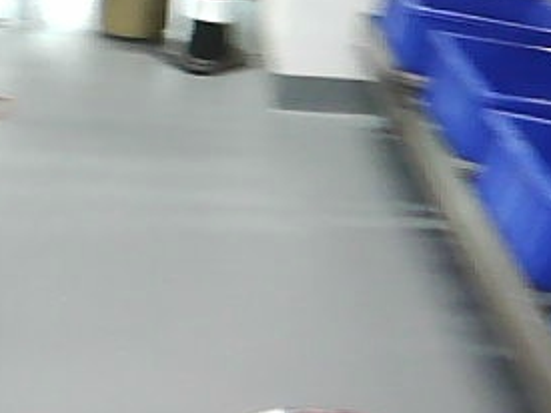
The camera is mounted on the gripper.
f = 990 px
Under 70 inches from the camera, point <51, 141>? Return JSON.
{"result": false}
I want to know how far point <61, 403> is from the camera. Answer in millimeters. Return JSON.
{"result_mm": 1689}
